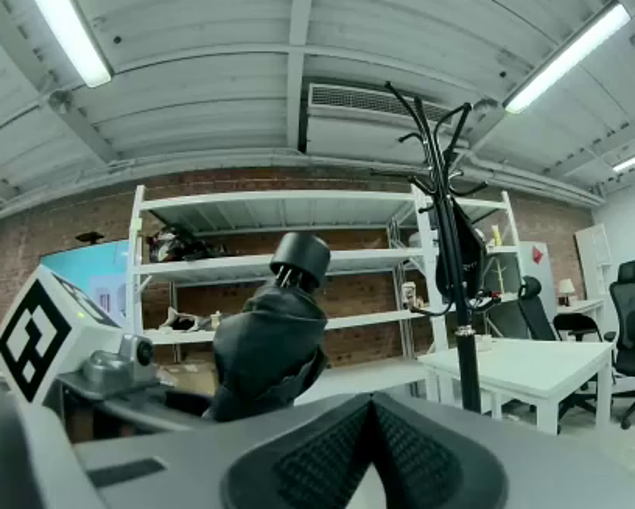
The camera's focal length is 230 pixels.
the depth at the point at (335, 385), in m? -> 1.391 metres
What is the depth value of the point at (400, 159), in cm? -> 223.5 centimetres
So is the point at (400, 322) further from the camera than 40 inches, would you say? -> yes
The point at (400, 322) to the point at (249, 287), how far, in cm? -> 134.2 centimetres
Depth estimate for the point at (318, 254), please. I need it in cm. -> 17.2 centimetres
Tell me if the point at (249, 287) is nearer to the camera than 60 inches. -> no
